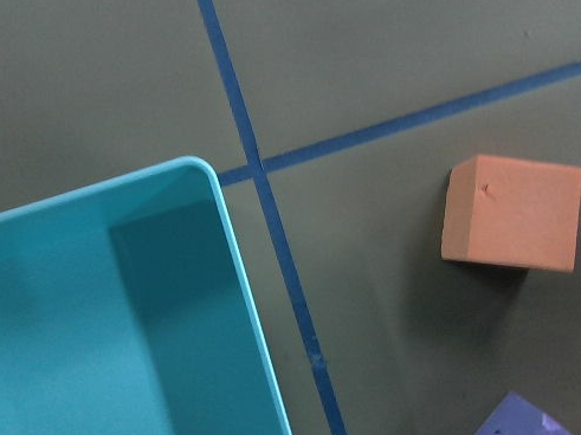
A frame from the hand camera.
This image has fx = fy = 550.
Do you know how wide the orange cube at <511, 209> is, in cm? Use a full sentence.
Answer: The width across the orange cube at <511, 209> works out to 7.7 cm.
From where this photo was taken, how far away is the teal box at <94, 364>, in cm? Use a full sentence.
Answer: The distance from the camera to the teal box at <94, 364> is 36.7 cm.
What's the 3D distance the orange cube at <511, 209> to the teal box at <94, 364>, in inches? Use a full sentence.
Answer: The orange cube at <511, 209> and the teal box at <94, 364> are 11.1 in apart.
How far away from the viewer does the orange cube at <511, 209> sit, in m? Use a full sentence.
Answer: Seen from the camera, the orange cube at <511, 209> lies at a depth of 0.321 m.
